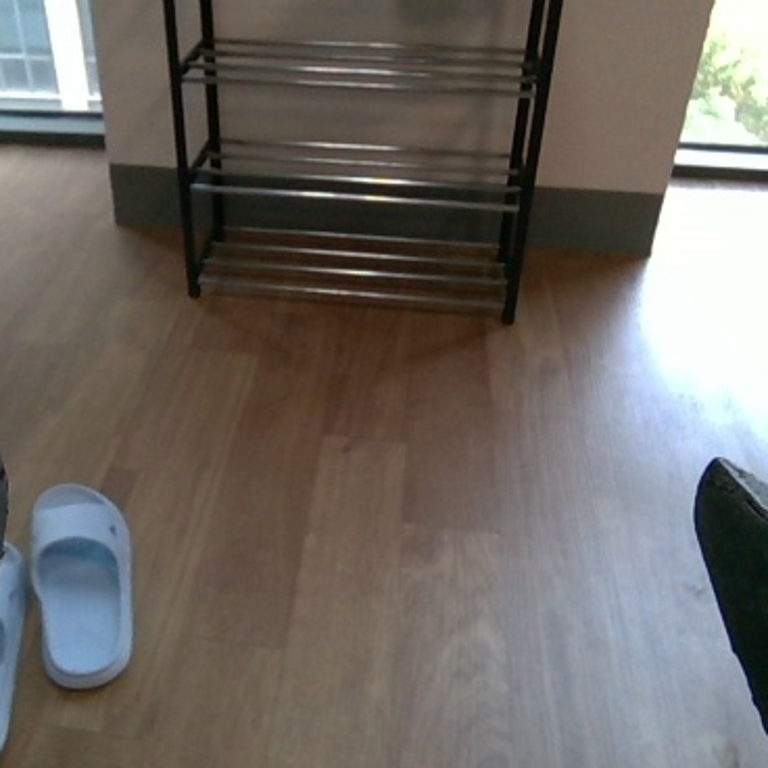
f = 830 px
Question: Actual length of the slipper at column 82, row 539, please.
Answer: 18.2 centimetres

Question: For a 6 centimetres opening, is the slipper at column 82, row 539 narrow enough?
Answer: no

Question: depth from camera for the slipper at column 82, row 539
Answer: 73.9 centimetres

